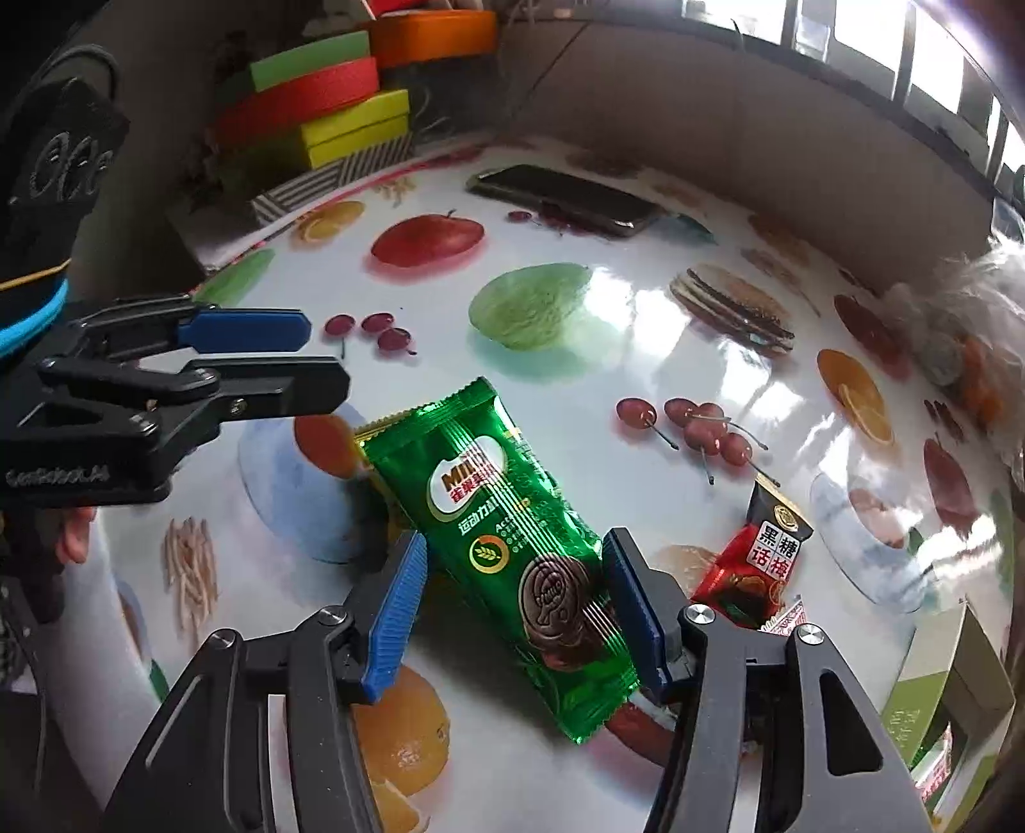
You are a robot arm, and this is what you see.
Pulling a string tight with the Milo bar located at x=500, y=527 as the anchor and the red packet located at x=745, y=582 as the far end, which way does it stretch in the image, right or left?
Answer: right
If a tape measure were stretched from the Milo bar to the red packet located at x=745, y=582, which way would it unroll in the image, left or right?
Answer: right
